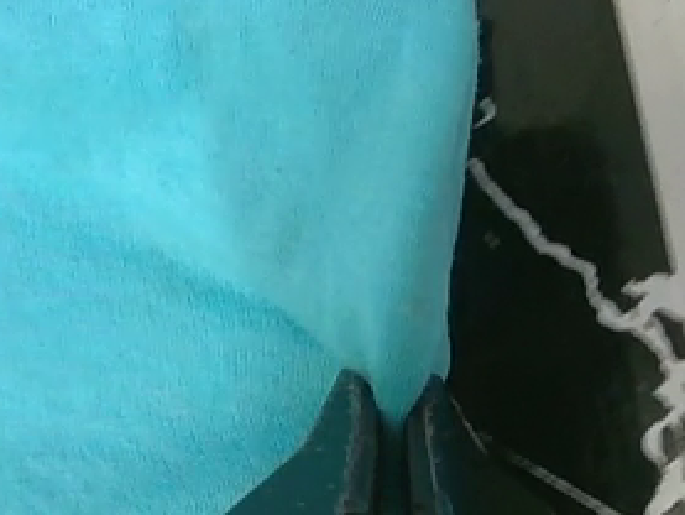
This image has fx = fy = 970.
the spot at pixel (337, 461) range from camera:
4 inches.
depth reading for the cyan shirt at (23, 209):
6 inches.
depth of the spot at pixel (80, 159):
6 inches.
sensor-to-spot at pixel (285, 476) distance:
4 inches.
